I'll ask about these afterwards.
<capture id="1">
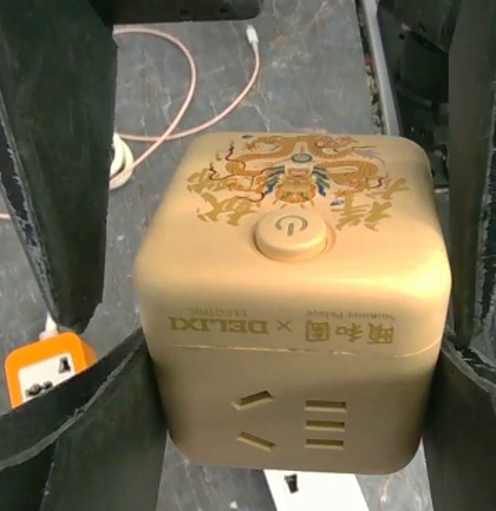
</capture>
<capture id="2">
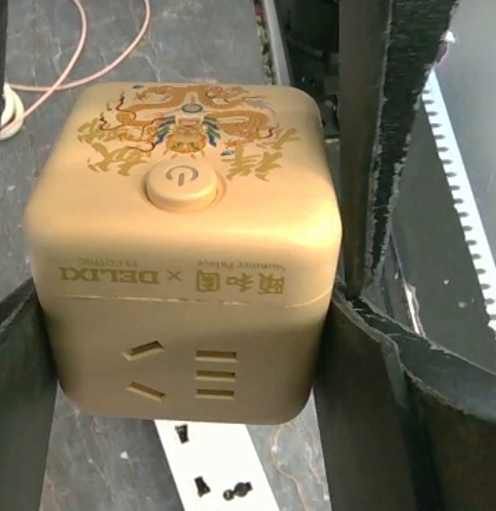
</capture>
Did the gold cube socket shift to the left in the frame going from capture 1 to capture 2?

Yes.

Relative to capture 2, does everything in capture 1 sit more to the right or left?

Right.

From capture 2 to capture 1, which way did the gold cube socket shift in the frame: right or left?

Right.

